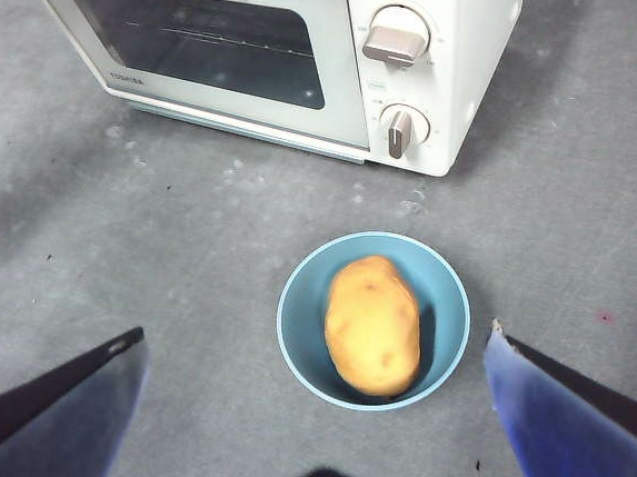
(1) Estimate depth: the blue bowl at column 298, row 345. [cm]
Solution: Approx. 33 cm.
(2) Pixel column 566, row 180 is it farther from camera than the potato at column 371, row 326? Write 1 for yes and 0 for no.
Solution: 1
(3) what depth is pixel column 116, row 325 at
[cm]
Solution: Approx. 40 cm.
